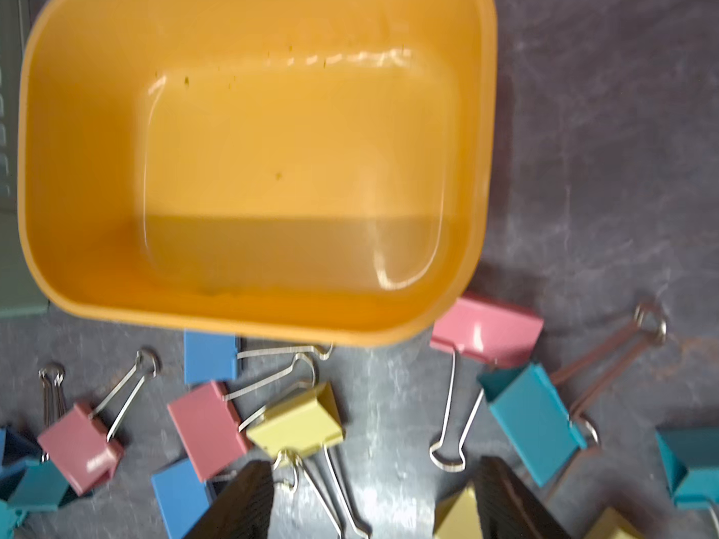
Query: In a mirrored copy of the camera image, which side of the yellow clip at <300, 425> would the blue clip at <184, 497> appear on: left or right?
Result: Right
Query: If the robot finishes with the blue clip at <184, 497> and moves on to the yellow clip at <300, 425>, is its sideways motion in the image to the right or left?
Result: Right
Query: Does the pink clip at <204, 414> fall inside the left half of the frame?
Result: Yes
